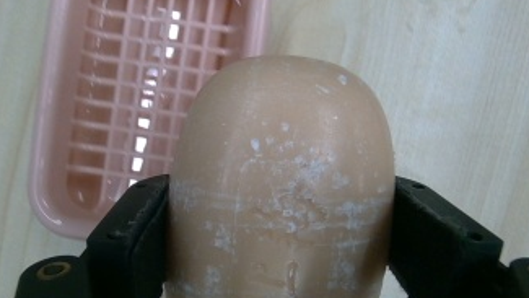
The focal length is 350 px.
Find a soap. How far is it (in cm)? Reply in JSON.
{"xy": [284, 173], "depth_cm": 7.3}
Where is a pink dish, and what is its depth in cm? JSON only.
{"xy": [144, 36], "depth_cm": 15.2}
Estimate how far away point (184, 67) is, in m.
0.153
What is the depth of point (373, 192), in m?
0.078
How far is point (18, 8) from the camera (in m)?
0.168
